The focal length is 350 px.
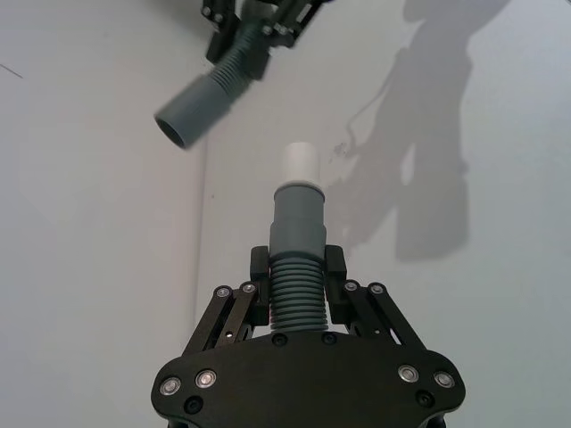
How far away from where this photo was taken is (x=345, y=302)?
0.141 meters

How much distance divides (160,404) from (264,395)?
0.028 meters

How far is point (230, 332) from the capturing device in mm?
125

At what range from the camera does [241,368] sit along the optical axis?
0.334 feet

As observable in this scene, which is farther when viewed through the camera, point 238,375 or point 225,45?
point 225,45

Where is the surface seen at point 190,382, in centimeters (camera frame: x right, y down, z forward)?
(-2.6, 4.7, 9.8)

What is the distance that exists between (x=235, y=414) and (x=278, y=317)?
0.054 metres

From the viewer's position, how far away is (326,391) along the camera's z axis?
9.6cm

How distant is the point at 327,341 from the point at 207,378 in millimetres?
39

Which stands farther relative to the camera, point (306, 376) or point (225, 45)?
point (225, 45)

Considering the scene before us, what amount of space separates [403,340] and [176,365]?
0.075 metres

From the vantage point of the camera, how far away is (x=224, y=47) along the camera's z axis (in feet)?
0.639

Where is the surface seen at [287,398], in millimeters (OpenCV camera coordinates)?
(1, 49, 94)

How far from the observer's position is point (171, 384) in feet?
0.323

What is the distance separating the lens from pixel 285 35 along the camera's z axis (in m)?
0.182

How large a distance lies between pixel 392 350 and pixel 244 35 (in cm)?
16.9

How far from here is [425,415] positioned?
89 mm

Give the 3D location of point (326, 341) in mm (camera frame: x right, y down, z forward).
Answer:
(13, 40, 113)

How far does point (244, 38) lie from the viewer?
18.7 cm
